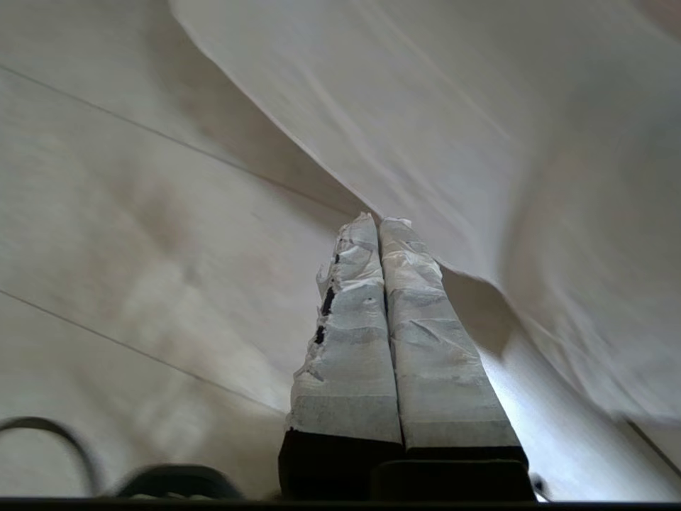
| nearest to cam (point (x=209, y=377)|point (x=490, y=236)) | Point (x=490, y=236) |
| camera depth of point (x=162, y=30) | 30.0 in |
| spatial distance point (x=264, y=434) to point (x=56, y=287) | 15.6 in |
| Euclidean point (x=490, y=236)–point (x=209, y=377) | 19.2 in |
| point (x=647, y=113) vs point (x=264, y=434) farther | Point (x=264, y=434) |
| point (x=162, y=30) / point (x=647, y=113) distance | 28.9 in |
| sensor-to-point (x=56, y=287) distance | 28.0 in |
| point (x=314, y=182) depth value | 29.4 in |
